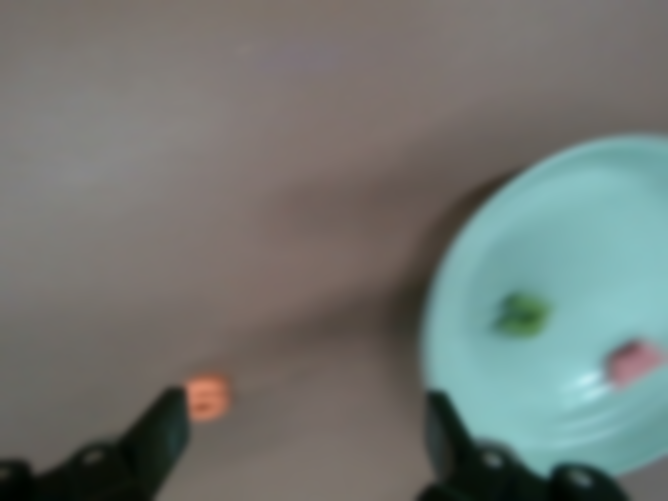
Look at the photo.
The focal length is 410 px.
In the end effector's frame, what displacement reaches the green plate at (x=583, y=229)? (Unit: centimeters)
14.8cm to the right, 6.5cm up and 6.4cm forward.
